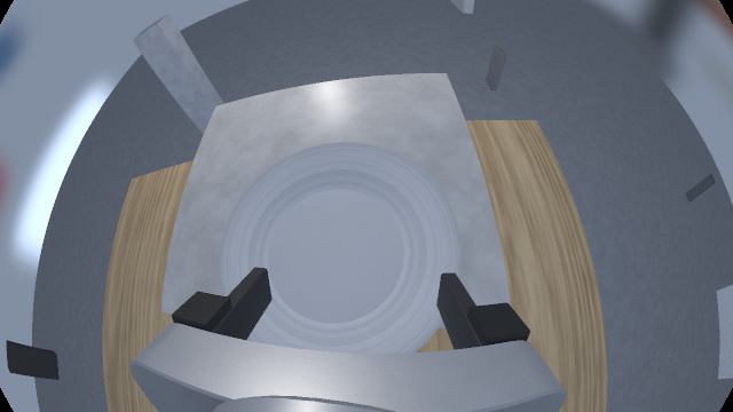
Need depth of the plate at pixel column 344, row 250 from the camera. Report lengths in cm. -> Roughly 24.9 cm.
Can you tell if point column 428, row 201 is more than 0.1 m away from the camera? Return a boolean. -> true
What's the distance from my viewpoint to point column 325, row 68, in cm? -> 158.9 cm or so.
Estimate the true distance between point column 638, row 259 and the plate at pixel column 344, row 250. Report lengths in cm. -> Straight line: 162.0 cm.
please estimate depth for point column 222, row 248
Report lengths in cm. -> 24.1 cm, roughly.
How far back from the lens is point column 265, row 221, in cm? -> 26.6 cm or so.
